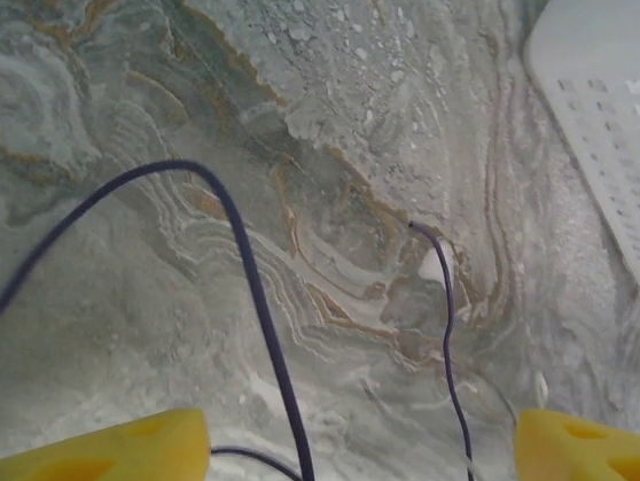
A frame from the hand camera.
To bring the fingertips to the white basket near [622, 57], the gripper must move 8.8cm right, 7.0cm up and 9.7cm forward.
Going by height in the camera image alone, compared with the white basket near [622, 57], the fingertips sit lower.
